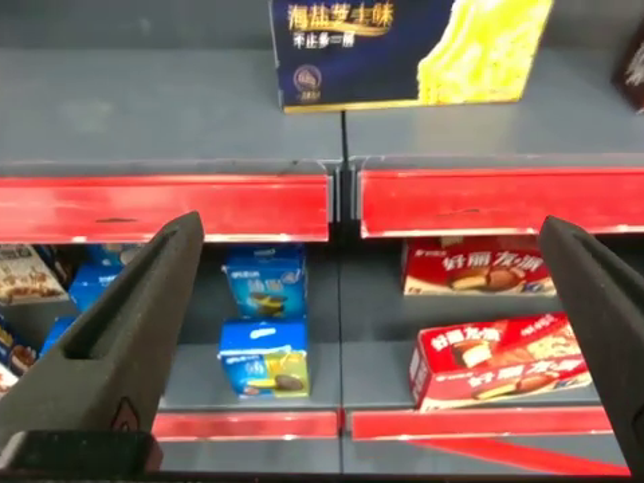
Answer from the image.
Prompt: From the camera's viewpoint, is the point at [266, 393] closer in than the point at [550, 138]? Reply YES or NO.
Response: NO

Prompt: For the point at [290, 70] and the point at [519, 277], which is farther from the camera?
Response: My answer is the point at [519, 277].

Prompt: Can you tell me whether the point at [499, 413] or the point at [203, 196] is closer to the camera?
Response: The point at [203, 196], by the look of it.

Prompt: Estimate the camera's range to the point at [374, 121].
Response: Looks like 271 mm.

